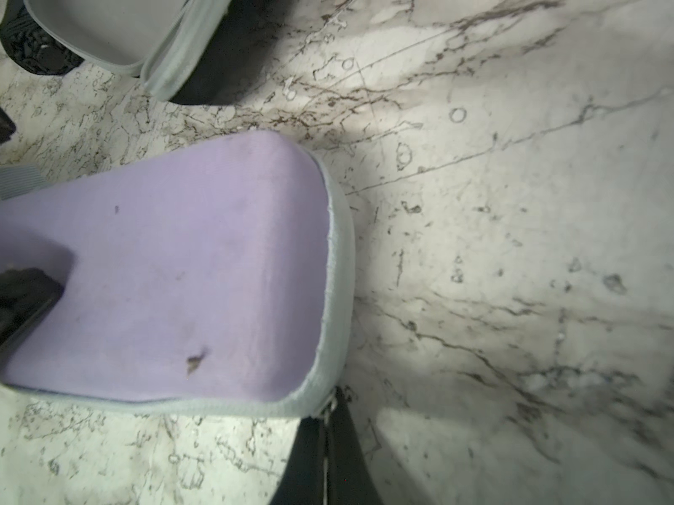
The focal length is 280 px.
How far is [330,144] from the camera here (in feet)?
0.400

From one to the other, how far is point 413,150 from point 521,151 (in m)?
0.035

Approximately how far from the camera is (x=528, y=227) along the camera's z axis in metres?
0.092

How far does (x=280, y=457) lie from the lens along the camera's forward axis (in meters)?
0.106

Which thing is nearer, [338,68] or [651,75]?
[651,75]

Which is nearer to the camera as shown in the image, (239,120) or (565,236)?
(565,236)

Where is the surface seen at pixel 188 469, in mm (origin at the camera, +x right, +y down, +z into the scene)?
(-63, 85, 120)

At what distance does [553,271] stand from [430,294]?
3.6 centimetres

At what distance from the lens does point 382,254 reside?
10.6 centimetres

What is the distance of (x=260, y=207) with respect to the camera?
80mm

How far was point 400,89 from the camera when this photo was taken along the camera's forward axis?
4.54 inches

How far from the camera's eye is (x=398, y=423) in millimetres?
95

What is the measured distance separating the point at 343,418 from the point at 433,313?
42 mm

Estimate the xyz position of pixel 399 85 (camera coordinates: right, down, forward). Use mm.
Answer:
(25, -64, 115)

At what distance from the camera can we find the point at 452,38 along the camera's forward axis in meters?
0.112

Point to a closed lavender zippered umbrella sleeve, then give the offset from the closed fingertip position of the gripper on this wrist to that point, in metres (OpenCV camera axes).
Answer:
[178, 280], offset (-0.044, -0.040, -0.013)

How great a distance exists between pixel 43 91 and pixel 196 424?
31.2cm
